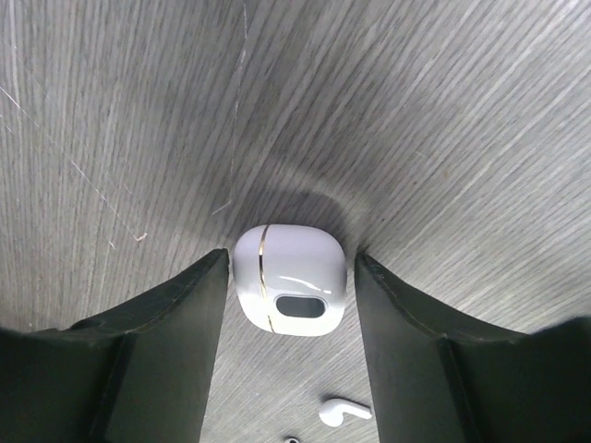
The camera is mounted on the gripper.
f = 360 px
the case depth from viewpoint: 12.9 centimeters.
